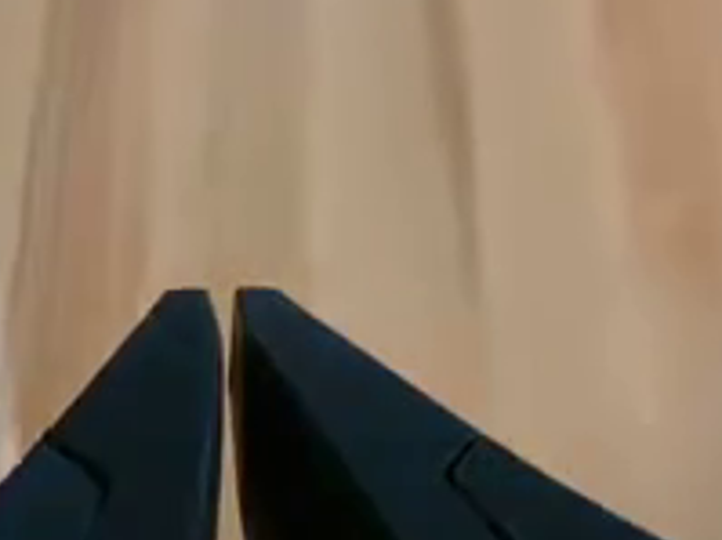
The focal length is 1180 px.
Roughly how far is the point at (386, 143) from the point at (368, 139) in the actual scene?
0.5 cm
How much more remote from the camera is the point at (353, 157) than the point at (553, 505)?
26.0 cm
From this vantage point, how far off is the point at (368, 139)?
33.6 cm
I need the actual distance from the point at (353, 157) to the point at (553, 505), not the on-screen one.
26.4 cm
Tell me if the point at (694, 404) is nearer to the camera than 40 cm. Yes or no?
yes
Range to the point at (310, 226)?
31.9 cm
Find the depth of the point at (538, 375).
31.7 cm
